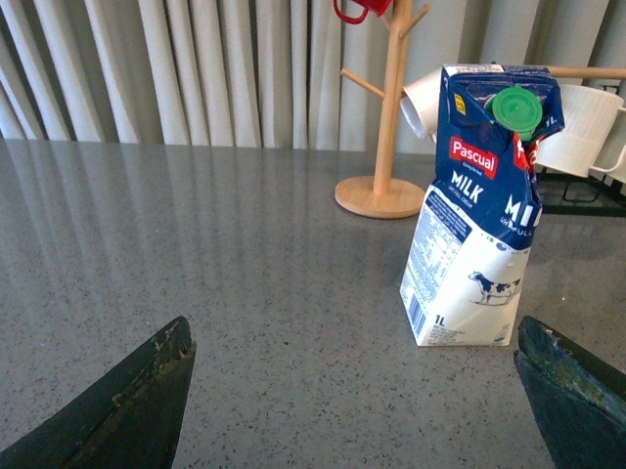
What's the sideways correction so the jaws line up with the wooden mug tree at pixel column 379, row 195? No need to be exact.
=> Roughly 3 inches to the right.
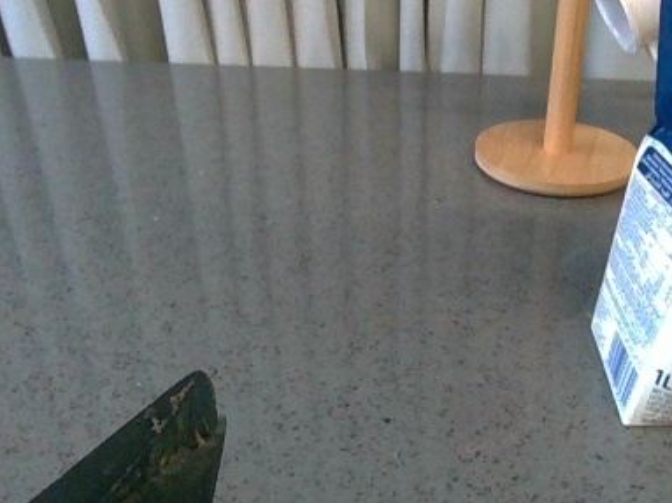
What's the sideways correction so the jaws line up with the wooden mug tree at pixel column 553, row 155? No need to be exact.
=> Roughly 3 inches to the right.
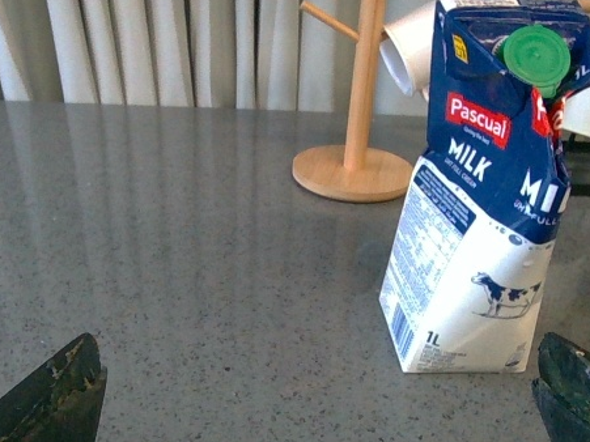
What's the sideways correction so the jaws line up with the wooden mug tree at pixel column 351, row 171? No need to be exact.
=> Roughly 3 inches to the right.
